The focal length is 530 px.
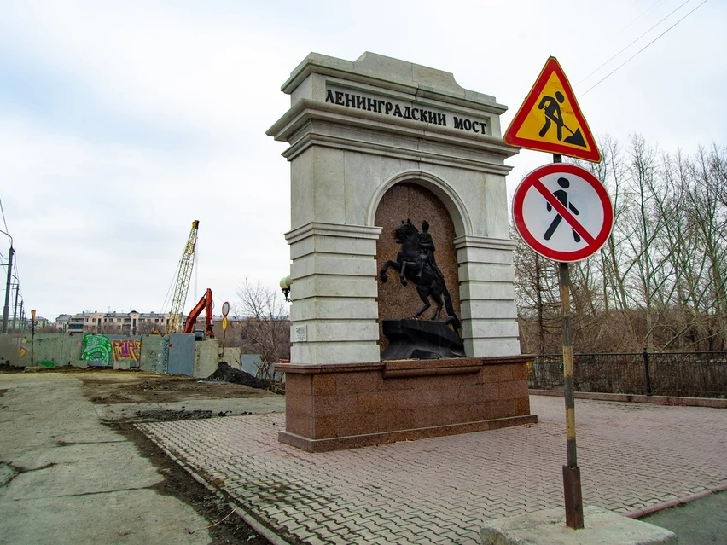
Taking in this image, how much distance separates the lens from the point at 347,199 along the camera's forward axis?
357 inches

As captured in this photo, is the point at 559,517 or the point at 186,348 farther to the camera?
the point at 186,348

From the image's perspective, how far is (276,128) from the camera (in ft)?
31.3

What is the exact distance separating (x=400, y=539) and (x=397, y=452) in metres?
3.48

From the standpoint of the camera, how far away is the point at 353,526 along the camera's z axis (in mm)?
4707

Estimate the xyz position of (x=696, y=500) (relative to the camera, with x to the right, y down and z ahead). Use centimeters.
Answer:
(328, 224, 536)

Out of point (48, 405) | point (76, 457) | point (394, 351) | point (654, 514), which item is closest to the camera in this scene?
point (654, 514)

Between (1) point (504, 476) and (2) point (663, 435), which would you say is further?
(2) point (663, 435)

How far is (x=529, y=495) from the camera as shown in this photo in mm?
5466

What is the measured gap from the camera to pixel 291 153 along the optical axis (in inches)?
376

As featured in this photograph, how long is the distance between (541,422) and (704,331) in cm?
1979

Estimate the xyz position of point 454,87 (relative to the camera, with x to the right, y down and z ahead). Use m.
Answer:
(1.82, -3.71, 10.76)

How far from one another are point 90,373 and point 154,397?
58.4ft

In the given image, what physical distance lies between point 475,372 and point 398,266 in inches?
92.1

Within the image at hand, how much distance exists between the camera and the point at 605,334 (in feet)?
87.3

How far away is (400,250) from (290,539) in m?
6.13

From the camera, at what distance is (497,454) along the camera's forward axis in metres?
7.57

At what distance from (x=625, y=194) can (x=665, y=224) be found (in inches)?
102

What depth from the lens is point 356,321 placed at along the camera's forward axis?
873cm

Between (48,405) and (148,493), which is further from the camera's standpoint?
(48,405)

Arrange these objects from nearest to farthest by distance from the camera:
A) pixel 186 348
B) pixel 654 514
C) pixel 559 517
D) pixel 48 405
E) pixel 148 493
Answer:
pixel 559 517 → pixel 654 514 → pixel 148 493 → pixel 48 405 → pixel 186 348

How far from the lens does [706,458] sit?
705 cm

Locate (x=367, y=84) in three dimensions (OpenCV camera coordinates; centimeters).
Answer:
(7, -336, 953)
